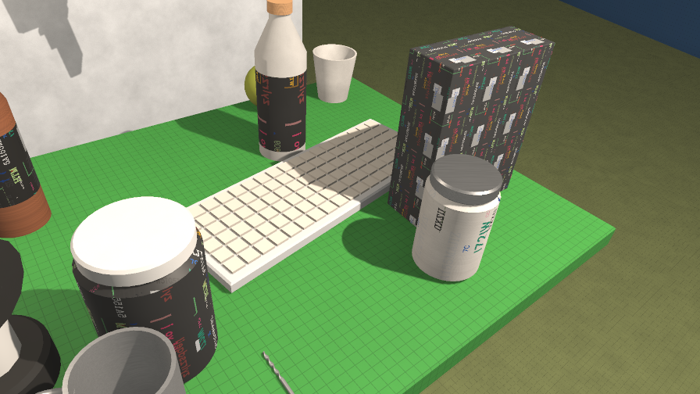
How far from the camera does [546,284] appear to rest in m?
0.518

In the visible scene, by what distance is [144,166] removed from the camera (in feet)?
2.061

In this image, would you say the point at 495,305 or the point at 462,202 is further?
the point at 495,305

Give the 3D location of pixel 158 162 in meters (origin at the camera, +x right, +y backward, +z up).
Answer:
(-0.253, -0.637, 0.045)

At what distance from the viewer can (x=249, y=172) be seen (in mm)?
634

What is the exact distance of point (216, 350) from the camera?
42.0 centimetres

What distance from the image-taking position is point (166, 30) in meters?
0.820

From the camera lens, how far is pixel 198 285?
1.152ft

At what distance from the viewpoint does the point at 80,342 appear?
0.417 meters

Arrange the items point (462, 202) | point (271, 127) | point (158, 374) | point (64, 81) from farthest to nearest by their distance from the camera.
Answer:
1. point (64, 81)
2. point (271, 127)
3. point (462, 202)
4. point (158, 374)

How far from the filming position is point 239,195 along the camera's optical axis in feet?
1.868

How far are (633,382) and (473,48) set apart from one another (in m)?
1.153

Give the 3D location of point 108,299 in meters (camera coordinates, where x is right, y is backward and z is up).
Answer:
(-0.156, -0.314, -0.067)

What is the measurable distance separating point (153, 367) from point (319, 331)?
0.146 metres

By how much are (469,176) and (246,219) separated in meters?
0.244

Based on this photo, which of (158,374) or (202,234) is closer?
(158,374)

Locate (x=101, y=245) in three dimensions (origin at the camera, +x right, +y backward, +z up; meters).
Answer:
(-0.165, -0.321, -0.032)

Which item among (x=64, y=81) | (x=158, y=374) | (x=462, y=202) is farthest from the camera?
(x=64, y=81)

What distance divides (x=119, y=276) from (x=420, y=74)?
1.072ft

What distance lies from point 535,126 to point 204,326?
2245mm

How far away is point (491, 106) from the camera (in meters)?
0.516

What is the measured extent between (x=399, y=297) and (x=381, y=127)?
0.314 metres

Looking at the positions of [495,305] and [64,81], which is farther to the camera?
[64,81]
